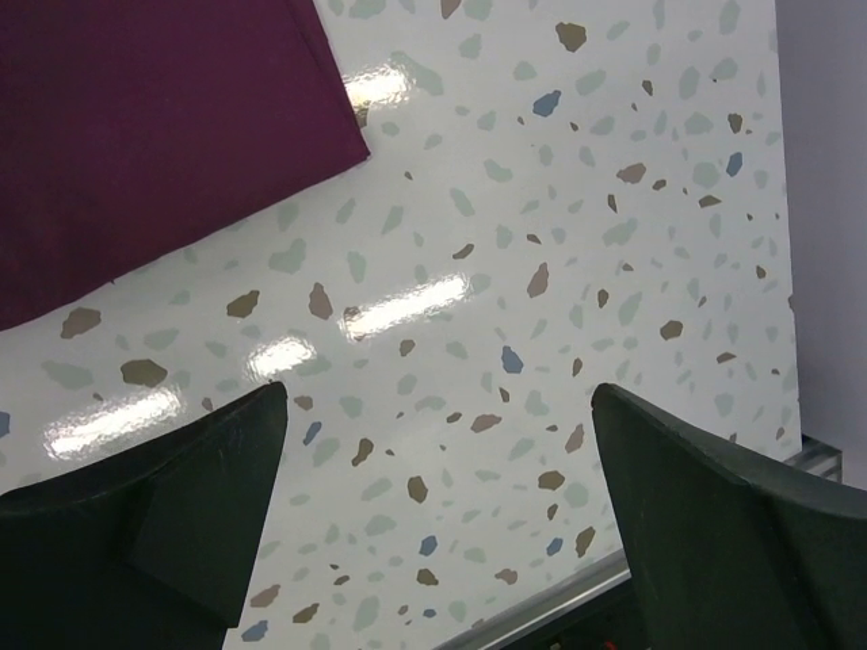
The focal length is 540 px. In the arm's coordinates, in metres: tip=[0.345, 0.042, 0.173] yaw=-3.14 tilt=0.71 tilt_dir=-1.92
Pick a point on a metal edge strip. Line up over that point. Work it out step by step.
Metal edge strip: pixel (542, 618)
Spot straight below the gripper: (359, 306)
Offset right in the picture ≈ 0.134 m
Offset up in the picture ≈ -0.250 m
Picture right, in the arm's axes = (cos(yaw), sin(yaw)) = (cos(-3.14), sin(-3.14)) = (-1.000, -0.002)
Picture up, in the arm's axes = (-sin(yaw), cos(yaw)) = (0.002, -1.000)
Move = offset right * picture right + offset up * picture up = 0.134 * (-1.000, -0.002) + (-0.250) * (0.002, -1.000) = (-0.135, 0.250) m
Goal = tip + move = (0.345, 0.042) + (-0.135, 0.250) = (0.210, 0.292) m
Distance to move = sqrt((-0.135)^2 + 0.250^2) = 0.284 m
Lined up before the move (within 0.02 m)? 0.284 >= 0.02, so no
